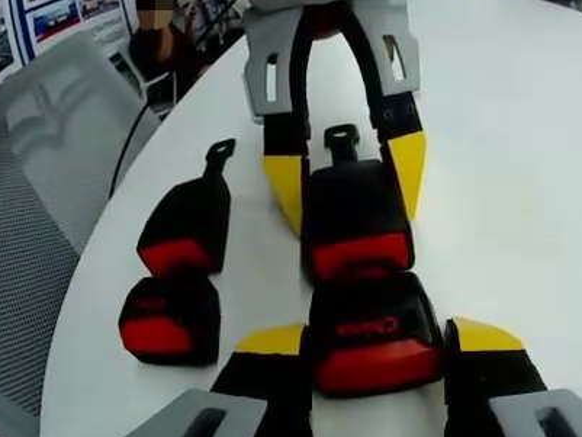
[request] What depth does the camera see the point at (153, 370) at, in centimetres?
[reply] 14.1cm.
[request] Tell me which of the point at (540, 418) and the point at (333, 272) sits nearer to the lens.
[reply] The point at (540, 418).
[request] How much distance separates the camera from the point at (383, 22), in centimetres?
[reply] 13.2cm.
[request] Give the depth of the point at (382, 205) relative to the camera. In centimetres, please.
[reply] 13.7cm.
